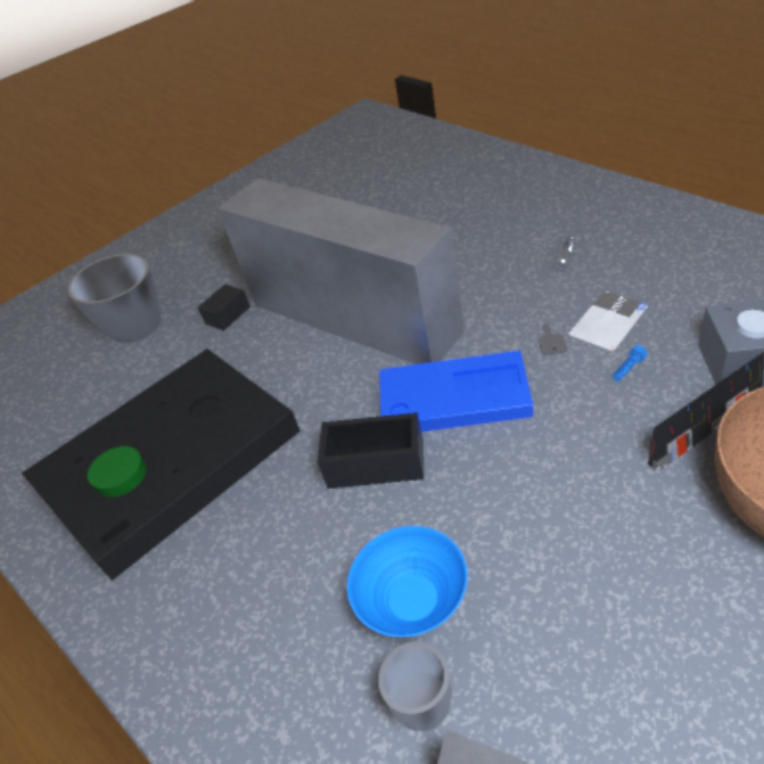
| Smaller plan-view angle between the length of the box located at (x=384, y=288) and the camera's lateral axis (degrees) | 35 deg |
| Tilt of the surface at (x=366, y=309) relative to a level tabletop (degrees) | 90 deg |
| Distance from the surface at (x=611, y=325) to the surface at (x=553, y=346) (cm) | 7.3 centimetres |
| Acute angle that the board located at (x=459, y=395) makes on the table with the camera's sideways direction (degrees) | 1 deg |
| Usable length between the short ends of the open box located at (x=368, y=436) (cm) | 7.9 centimetres |
